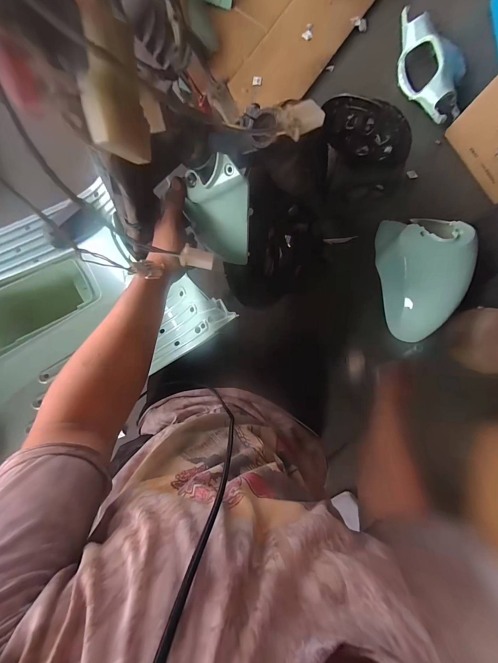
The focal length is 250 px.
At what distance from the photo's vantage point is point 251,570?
0.587 ft

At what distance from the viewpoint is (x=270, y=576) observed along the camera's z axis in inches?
6.68

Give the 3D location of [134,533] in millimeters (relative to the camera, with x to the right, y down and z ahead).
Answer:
(-86, 151, 185)

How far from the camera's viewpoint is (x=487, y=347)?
60.4cm

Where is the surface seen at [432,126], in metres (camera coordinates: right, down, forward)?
(0.623, -0.696, 0.842)

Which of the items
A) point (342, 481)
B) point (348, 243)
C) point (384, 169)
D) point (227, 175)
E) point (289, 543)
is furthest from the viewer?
point (348, 243)

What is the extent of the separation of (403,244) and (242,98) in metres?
0.761

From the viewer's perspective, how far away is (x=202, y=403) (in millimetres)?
470

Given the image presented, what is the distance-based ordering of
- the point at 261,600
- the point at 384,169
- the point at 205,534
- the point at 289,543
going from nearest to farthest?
the point at 261,600
the point at 205,534
the point at 289,543
the point at 384,169

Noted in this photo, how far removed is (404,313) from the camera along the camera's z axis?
826mm

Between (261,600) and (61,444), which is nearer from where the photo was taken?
(261,600)

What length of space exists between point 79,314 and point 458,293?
937 mm

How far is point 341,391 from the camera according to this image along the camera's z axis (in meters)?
0.733

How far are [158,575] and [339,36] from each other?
1438mm

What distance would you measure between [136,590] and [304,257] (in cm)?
75.8

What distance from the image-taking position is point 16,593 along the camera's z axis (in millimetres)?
145

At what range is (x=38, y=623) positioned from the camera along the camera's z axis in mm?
130

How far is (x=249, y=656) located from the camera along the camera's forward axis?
12.9cm

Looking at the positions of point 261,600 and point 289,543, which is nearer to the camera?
point 261,600

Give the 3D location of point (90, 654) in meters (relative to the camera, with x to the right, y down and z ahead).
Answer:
(-0.076, 0.156, 0.119)

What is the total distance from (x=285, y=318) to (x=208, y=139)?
0.588 meters

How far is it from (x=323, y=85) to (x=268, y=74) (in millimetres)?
196

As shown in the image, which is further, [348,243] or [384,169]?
[348,243]
